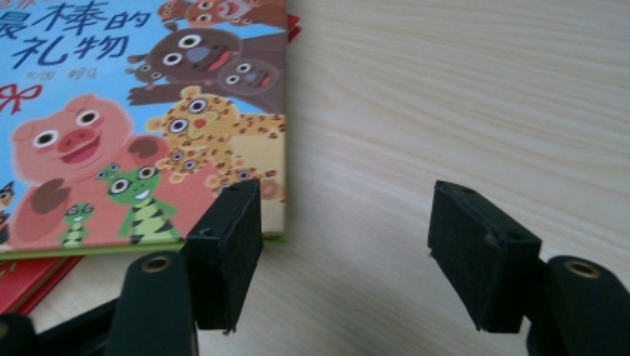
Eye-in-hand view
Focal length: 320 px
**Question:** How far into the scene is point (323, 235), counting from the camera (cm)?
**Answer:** 14.1

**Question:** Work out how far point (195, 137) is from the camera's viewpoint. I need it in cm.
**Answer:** 13.9

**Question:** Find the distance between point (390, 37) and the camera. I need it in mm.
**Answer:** 217

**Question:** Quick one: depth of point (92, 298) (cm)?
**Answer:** 13.3

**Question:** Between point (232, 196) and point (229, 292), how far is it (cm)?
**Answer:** 2.5

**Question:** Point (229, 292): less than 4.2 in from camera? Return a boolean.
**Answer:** true

